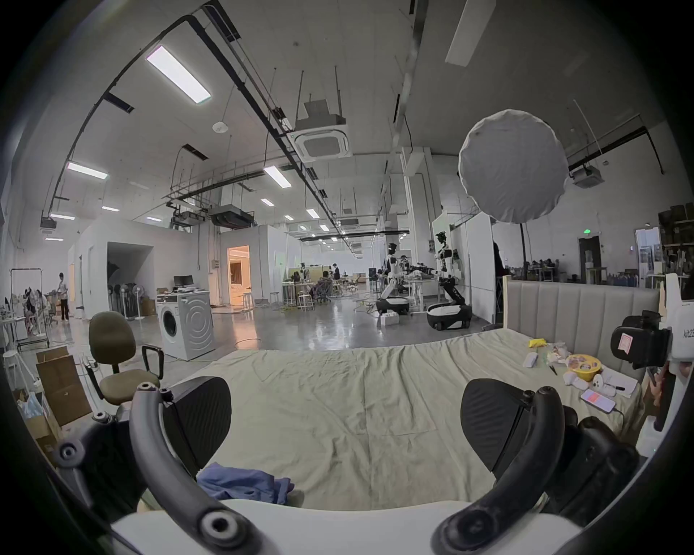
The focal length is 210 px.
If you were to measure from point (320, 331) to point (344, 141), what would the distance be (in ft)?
11.272

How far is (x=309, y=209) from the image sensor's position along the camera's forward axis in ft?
25.942

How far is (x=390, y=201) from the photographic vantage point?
777.4 centimetres

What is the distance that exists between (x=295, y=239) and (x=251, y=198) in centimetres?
251.5

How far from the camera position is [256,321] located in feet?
15.142

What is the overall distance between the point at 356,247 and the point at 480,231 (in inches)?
216.75

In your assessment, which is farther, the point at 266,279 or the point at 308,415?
the point at 266,279

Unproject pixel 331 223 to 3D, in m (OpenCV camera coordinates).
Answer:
(-0.659, -2.272, 8.361)

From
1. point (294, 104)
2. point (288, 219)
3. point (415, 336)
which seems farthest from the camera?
point (288, 219)

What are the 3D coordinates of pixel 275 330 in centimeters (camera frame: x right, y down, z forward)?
(-140.3, 102.4, 378.5)

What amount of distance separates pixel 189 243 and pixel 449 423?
354.44 inches

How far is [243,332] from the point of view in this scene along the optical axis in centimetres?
365.6

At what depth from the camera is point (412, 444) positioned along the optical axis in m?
0.425

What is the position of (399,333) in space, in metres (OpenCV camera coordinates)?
(0.814, 0.860, 3.060)

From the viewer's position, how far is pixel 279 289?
7.511m

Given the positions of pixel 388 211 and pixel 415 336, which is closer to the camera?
pixel 415 336

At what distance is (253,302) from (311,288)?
227.3 cm

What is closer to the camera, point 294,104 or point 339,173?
point 294,104

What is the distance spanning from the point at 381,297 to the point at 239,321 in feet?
11.553

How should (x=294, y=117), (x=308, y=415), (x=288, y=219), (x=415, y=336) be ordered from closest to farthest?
(x=308, y=415), (x=415, y=336), (x=294, y=117), (x=288, y=219)

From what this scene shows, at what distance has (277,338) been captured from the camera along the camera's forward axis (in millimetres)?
3299

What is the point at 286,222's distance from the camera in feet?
26.922

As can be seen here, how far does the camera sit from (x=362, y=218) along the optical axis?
8510mm
